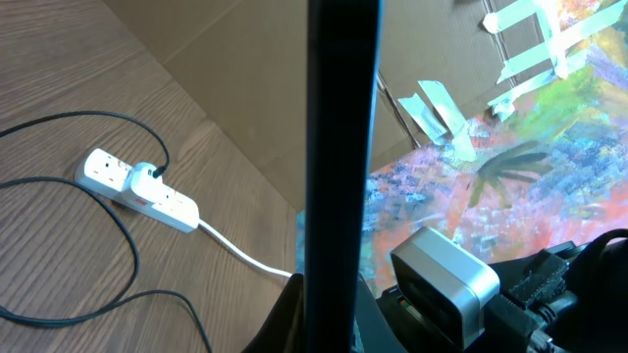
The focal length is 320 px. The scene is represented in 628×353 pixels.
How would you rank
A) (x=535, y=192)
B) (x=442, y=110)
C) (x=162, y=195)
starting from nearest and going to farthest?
(x=162, y=195) < (x=442, y=110) < (x=535, y=192)

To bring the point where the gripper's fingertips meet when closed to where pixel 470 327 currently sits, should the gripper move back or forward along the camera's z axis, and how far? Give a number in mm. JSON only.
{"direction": "forward", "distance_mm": 38}

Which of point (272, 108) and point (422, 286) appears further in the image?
point (272, 108)

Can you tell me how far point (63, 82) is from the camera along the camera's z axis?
0.511m

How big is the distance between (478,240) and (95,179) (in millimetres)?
1260

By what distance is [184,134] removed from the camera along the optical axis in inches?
29.12

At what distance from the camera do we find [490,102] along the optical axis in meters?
0.920

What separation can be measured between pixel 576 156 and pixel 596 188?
0.174 metres

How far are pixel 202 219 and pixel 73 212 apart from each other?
0.245 m

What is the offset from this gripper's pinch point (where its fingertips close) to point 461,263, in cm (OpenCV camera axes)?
(6.3, 0.3, 4.0)

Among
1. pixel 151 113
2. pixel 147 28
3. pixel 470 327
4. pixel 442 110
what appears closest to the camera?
pixel 470 327

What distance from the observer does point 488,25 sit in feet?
2.645

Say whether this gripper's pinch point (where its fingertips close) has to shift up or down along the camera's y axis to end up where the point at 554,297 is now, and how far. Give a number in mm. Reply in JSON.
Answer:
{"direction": "down", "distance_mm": 30}

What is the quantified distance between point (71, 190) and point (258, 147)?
0.554 m

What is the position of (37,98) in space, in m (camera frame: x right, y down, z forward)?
(-0.403, -0.115, 0.459)

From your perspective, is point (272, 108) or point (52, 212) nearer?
point (52, 212)

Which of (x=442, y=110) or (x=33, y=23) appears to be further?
(x=442, y=110)

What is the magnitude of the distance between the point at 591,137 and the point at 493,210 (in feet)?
1.208

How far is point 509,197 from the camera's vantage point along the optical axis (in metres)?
1.131

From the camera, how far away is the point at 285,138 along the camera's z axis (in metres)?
0.939

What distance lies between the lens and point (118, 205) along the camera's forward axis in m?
0.487

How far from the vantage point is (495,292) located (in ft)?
0.420

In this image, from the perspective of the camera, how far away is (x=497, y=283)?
12.9 cm

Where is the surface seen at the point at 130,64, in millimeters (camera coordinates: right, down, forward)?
(-405, -249, 697)

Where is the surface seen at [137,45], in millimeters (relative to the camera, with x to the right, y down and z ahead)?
(-424, -315, 757)

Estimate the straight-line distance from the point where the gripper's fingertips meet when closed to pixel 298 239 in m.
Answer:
0.902

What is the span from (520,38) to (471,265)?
0.930 meters
